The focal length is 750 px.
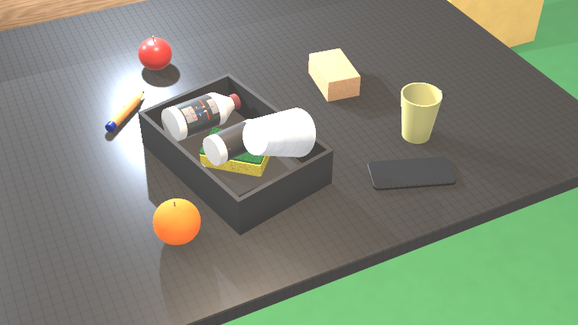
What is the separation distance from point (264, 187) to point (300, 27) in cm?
63.1

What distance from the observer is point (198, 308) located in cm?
111.2

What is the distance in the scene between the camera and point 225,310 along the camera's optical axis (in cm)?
111.0

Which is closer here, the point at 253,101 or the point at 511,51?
the point at 253,101

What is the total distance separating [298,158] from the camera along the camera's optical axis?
4.460ft

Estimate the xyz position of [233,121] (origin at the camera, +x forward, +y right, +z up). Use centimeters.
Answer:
(144.9, -10.6, 7.9)

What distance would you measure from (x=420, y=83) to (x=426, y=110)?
71mm

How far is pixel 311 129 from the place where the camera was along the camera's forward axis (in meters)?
1.281

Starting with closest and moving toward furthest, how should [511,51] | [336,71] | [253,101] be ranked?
[253,101], [336,71], [511,51]

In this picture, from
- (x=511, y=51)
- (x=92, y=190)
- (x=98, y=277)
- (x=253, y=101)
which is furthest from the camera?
(x=511, y=51)

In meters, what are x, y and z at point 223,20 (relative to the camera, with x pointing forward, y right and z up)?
(1.743, -0.152, 0.328)

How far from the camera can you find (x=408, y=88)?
138.7 centimetres

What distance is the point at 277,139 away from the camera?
123.4 centimetres

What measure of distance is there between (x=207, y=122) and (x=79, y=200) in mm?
258

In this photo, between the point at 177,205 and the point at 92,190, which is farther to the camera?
the point at 92,190

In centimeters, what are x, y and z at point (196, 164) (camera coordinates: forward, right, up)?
(124.4, -15.2, -0.2)

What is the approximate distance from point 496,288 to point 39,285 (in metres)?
1.426

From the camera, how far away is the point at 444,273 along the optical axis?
7.251ft

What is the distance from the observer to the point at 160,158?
136.0cm

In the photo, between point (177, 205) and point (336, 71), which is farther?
point (336, 71)

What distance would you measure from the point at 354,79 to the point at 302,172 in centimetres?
32.2

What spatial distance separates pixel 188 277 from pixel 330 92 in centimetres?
51.6

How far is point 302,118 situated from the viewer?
127.9 centimetres
